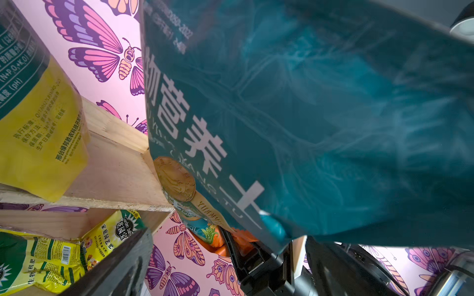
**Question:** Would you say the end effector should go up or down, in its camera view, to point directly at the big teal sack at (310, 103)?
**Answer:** up

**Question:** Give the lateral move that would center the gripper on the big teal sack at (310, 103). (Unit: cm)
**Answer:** 2.7 centimeters right

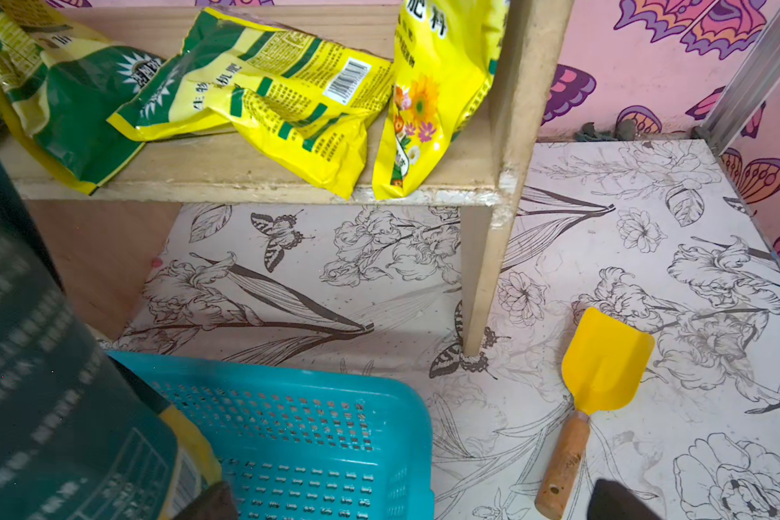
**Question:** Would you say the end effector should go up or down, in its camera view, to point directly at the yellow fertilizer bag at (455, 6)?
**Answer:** up

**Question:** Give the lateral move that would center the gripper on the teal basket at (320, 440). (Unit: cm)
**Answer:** 8.4 centimeters left

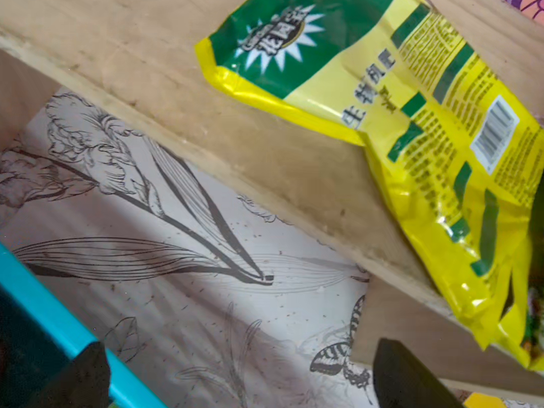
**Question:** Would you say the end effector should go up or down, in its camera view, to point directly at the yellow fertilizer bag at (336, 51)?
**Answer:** up

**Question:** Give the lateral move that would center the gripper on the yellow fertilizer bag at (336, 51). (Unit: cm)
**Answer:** 3.2 centimeters right

